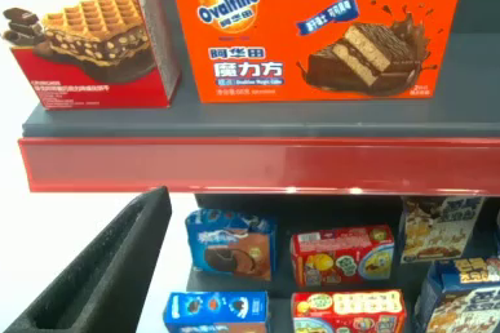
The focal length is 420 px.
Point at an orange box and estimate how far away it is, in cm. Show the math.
Pixel: (314, 45)
Endpoints: (189, 47), (445, 47)
Size in the image = 445 − 189 = 256 px
Actual size ≈ 15.5 cm
Distance = focal length × actual size ÷ size in the image = 420 × 15.5 ÷ 256 = 25.4 cm
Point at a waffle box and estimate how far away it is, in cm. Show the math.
Pixel: (89, 49)
Endpoints: (12, 50), (172, 50)
Size in the image = 172 − 12 = 160 px
Actual size ≈ 9.4 cm
Distance = focal length × actual size ÷ size in the image = 420 × 9.4 ÷ 160 = 24.7 cm
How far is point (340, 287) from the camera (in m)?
0.58
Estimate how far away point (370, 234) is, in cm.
53.3
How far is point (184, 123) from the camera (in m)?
0.26
